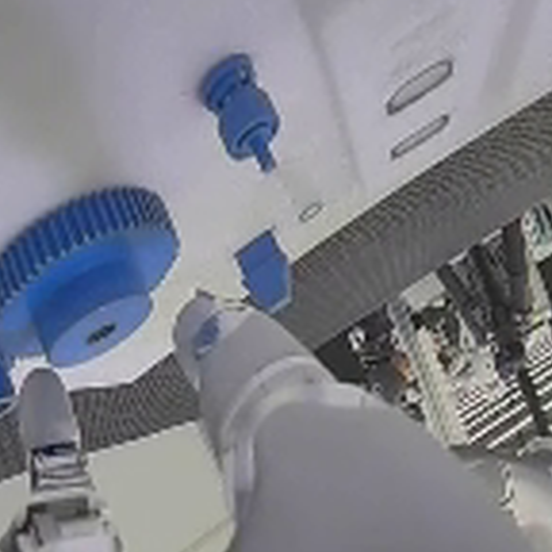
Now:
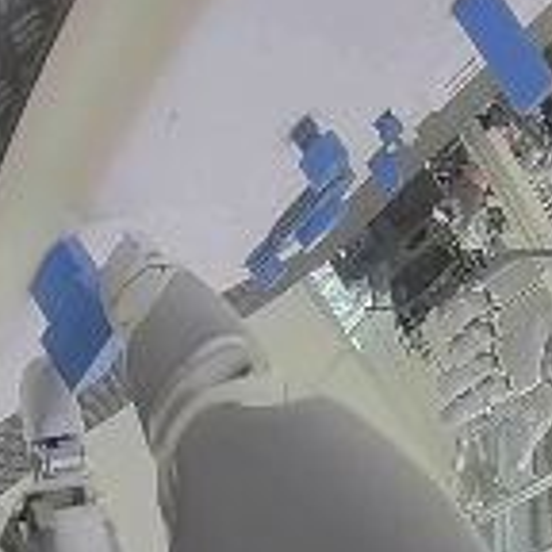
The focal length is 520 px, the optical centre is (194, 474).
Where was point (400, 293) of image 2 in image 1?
hidden
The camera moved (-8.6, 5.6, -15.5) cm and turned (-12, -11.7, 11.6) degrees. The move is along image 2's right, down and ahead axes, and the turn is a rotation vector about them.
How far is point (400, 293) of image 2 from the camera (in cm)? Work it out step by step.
Match in image 1: hidden, so can't triangulate
Depth by eye ≈ 191.6 cm
